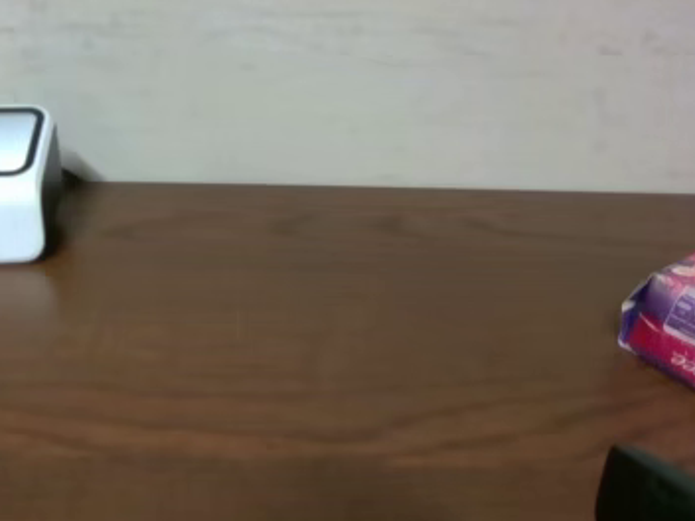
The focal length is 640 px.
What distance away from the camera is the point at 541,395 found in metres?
0.379

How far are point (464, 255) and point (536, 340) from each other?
112 mm

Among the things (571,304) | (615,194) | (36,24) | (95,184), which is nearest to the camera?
(571,304)

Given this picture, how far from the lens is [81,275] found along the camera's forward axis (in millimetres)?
449

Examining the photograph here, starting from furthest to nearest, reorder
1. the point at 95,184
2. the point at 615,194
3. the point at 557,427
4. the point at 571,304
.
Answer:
the point at 615,194 > the point at 95,184 > the point at 571,304 > the point at 557,427

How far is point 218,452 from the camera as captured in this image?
0.316m

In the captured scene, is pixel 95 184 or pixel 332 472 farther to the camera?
pixel 95 184

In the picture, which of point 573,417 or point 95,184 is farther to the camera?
point 95,184

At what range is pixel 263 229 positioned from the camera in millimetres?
533

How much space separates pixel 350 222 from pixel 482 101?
163 millimetres

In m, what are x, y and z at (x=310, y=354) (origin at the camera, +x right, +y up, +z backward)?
(-0.023, -0.058, -0.393)

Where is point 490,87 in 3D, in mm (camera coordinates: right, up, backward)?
(123, 151, -587)

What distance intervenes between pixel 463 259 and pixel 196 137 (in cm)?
26.3

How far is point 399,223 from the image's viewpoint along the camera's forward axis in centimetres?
56.2

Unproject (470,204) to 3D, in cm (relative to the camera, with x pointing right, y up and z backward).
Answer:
(11.0, 5.1, -60.6)

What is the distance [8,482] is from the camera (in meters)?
0.284

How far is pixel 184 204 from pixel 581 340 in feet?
1.113

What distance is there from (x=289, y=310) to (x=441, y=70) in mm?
271

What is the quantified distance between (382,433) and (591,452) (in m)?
0.106

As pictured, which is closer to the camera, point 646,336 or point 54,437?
point 54,437

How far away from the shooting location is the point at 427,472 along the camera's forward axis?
0.319 meters

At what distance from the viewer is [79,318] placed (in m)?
0.402

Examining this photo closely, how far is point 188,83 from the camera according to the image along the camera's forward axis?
557 millimetres
